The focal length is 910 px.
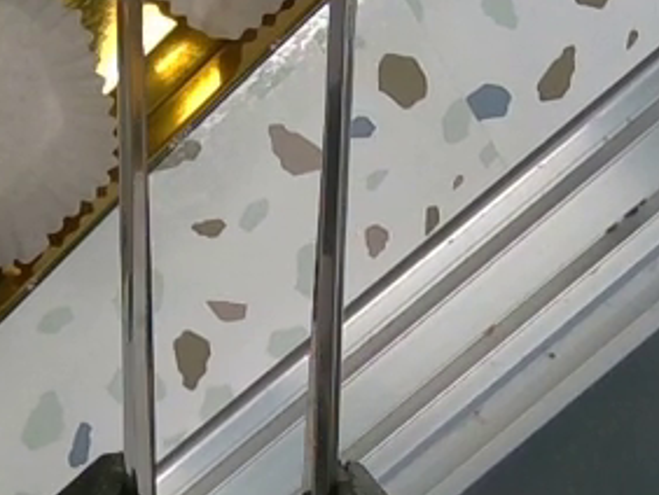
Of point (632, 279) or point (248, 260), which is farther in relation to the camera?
point (632, 279)

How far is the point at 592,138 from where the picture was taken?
0.321 m

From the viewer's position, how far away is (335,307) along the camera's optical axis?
0.303 m

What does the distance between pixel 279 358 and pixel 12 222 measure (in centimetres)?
10.4

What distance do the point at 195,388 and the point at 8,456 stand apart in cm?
6.3

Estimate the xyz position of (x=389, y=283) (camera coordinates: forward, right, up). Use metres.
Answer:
(0.310, 0.020, -0.013)

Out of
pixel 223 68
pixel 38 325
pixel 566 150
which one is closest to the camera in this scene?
pixel 223 68

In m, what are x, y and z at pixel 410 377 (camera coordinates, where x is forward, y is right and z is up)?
(0.321, 0.028, -0.046)

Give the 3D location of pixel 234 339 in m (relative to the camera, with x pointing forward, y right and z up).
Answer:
(0.297, -0.031, -0.031)

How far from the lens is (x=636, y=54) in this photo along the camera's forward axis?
320 mm

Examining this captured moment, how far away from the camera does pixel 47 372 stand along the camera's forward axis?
0.278 metres

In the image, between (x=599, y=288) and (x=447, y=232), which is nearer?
(x=447, y=232)

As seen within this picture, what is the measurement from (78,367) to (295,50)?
0.119m

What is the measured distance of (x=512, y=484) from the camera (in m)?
0.348

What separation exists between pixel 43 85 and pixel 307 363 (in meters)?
0.128

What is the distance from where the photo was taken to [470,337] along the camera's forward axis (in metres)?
0.325

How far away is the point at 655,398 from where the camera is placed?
359mm

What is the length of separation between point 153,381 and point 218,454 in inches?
1.44

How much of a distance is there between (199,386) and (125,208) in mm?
74

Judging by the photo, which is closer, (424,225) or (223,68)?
(223,68)

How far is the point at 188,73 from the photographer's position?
0.248 meters

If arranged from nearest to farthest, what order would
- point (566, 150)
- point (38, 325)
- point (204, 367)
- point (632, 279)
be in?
1. point (38, 325)
2. point (204, 367)
3. point (566, 150)
4. point (632, 279)

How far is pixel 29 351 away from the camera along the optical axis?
27.4 cm
